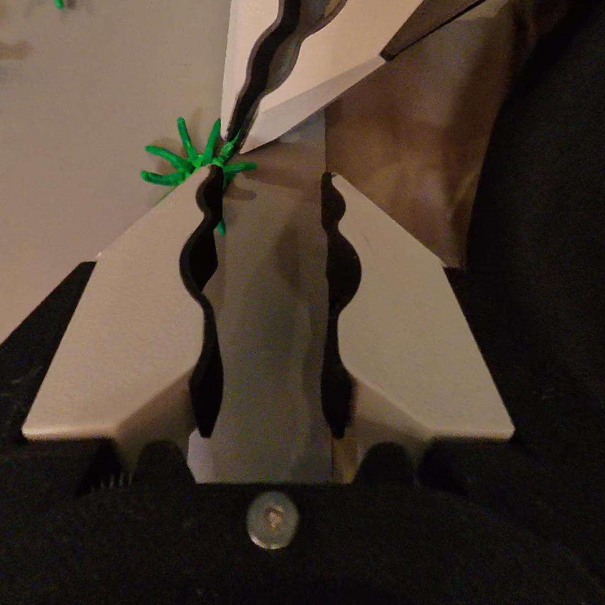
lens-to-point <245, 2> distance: 12.6 cm
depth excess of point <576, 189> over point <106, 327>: 7.3 cm
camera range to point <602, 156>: 14.7 cm
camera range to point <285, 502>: 5.8 cm
